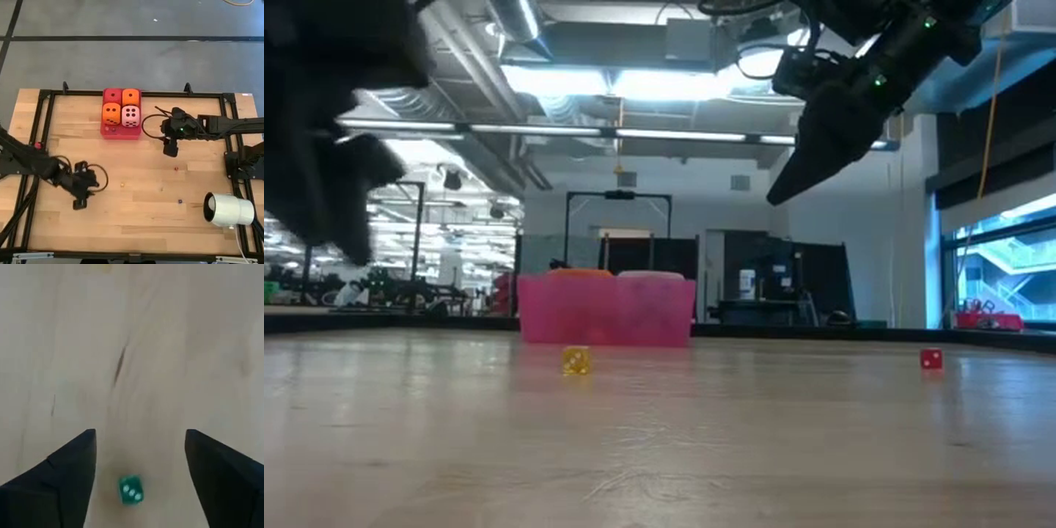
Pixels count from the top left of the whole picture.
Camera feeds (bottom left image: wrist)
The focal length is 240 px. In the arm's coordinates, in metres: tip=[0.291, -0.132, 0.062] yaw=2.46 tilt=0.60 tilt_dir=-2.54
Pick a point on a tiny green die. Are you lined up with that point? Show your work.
Tiny green die: pixel (130, 489)
Going straight down, the gripper lands at: (115, 444)
Error right in the image ≈ 0.010 m
Error up in the image ≈ -0.029 m
Image right, in the arm's axes = (cos(yaw), sin(yaw)) = (cos(2.46), sin(2.46)) = (-0.777, 0.630)
Image up, in the arm's axes = (-sin(yaw), cos(yaw)) = (-0.630, -0.777)
Move = error right × image right + error up × image up = 0.010 × (-0.777, 0.630) + (-0.029) × (-0.630, -0.777) = (0.011, 0.029) m
Goal = tip + move = (0.291, -0.132) + (0.011, 0.029) = (0.302, -0.103) m
Distance to move = √(0.011² + 0.029²) = 0.031 m
Lined up (within 0.02 m)? 0.031 ≥ 0.02, so no
